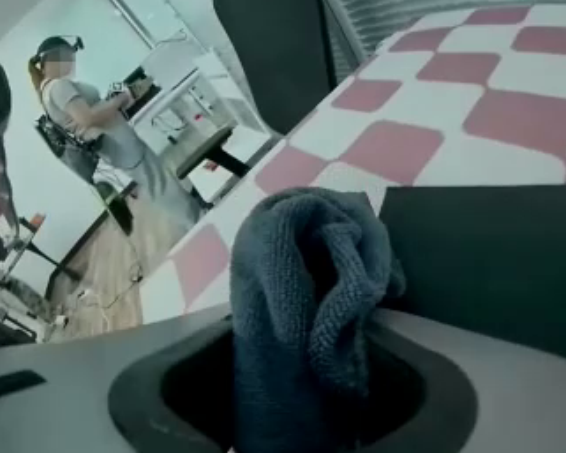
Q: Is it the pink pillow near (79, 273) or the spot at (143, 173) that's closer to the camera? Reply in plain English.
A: This photo doesn't show any pink pillow.
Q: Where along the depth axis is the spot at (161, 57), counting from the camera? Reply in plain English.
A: The spot at (161, 57) is at a depth of 122.9 centimeters.
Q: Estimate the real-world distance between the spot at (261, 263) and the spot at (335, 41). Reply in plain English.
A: The vector from the spot at (261, 263) to the spot at (335, 41) has a length of 67.2 centimeters.
